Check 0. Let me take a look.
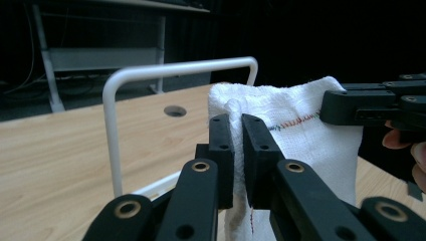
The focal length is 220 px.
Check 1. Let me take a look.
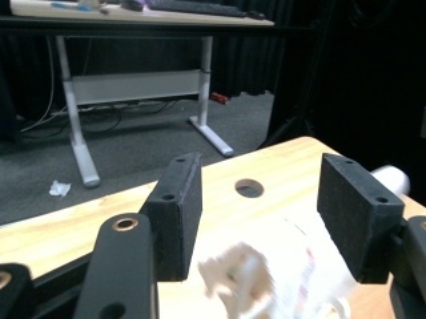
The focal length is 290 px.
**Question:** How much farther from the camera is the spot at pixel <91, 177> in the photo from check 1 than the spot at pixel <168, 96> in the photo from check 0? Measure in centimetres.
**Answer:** 84.0 centimetres

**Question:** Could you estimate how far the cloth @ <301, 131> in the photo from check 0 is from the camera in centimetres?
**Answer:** about 13.6 centimetres

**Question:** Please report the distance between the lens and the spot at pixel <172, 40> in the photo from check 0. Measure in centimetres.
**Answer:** about 217.5 centimetres

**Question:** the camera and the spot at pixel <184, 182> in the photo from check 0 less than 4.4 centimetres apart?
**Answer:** no

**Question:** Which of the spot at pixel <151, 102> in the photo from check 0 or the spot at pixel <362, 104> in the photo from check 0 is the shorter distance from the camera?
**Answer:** the spot at pixel <362, 104> in the photo from check 0

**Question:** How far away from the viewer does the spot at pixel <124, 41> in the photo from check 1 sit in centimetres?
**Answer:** about 173.6 centimetres

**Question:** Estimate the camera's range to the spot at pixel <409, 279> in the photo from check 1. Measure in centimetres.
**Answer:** about 6.1 centimetres

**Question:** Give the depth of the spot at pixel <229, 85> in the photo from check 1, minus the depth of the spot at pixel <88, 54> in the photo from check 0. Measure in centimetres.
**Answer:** 91.4 centimetres

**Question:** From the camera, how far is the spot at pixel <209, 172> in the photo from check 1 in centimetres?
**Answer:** about 51.2 centimetres

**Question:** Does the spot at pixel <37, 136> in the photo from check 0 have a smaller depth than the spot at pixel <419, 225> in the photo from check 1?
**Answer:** no

